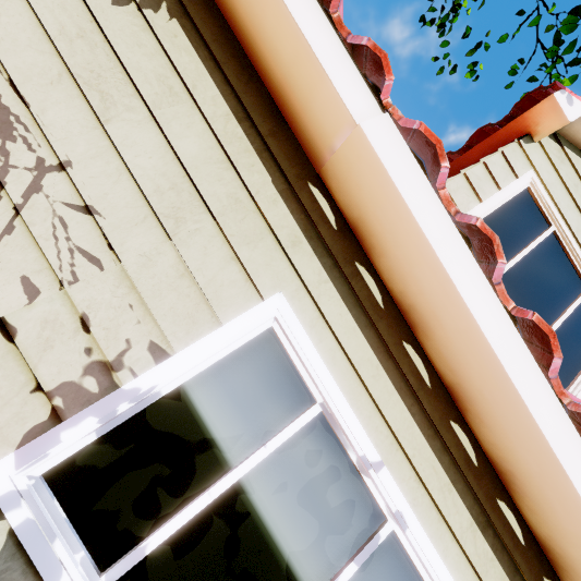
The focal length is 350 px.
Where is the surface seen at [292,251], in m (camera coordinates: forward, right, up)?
(1.94, 0.01, 0.22)

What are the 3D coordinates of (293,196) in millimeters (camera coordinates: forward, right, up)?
(2018, 20, 551)

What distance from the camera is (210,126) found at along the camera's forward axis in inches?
75.5

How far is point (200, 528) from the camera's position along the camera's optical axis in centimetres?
162

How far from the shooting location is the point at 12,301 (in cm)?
149

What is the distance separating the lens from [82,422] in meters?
1.49

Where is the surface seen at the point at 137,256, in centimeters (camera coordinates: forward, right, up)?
(167, -72, 16)

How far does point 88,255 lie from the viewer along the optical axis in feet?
5.29

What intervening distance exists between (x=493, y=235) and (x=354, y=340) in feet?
2.93

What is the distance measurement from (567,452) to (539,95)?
112 inches

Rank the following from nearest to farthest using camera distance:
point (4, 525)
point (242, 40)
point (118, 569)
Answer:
point (4, 525) → point (118, 569) → point (242, 40)

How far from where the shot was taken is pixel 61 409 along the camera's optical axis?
1.48 m

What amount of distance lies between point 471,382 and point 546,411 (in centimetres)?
35

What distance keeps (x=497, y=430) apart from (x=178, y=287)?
1.88 m

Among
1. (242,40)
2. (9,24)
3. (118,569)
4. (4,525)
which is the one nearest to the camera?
(4,525)

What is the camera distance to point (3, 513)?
4.52 feet

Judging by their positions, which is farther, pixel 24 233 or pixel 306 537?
pixel 306 537

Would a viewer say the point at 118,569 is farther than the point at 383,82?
No

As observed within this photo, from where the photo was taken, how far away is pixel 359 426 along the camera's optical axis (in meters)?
1.89

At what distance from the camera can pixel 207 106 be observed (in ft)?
6.31

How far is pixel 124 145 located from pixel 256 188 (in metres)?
0.69

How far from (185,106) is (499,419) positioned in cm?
241

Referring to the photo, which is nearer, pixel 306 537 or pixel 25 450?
pixel 25 450
